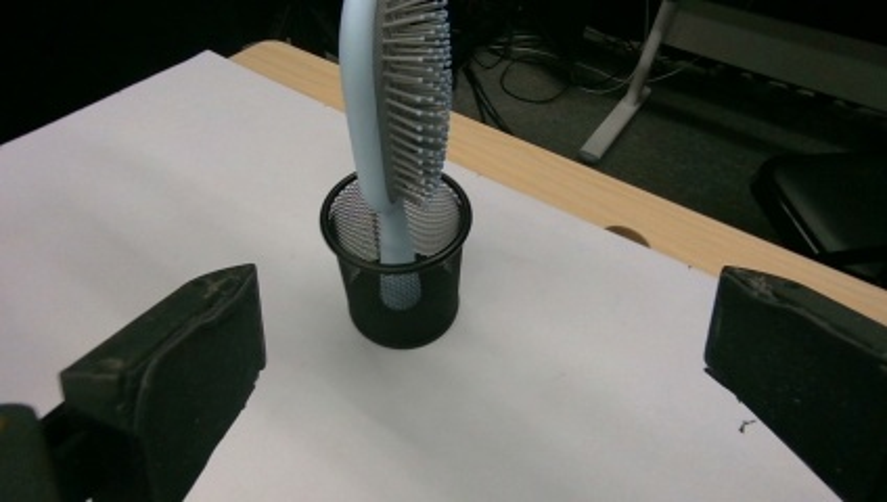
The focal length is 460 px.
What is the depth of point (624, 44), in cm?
187.3
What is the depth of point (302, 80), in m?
0.574
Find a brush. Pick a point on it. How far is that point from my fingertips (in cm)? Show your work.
Where the fingertips would meet: pixel (478, 276), depth ≈ 11.2 cm
Brush: pixel (396, 30), depth ≈ 18.0 cm
Ahead = object depth − fingertip depth = 18.0 − 11.2 = 6.8 cm
Right of the fingertips ≈ -2.7 cm
Down from the fingertips ≈ -9.4 cm
Distance = √(ahead² + right² + down²) = √(6.8² + (-2.7)² + (-9.4)²) = 11.9 cm
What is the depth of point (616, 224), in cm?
43.6
